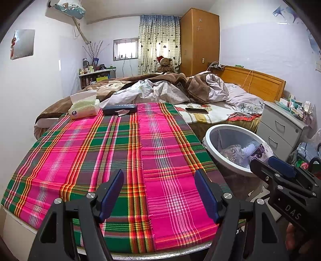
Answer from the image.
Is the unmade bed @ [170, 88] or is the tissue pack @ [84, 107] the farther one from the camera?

The unmade bed.

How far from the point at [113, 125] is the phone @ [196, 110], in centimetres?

61.2 cm.

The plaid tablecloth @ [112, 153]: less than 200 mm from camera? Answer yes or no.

No.

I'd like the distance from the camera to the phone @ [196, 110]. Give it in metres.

0.816 m.

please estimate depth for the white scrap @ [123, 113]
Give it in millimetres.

466 mm.

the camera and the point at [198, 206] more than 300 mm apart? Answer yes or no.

No.

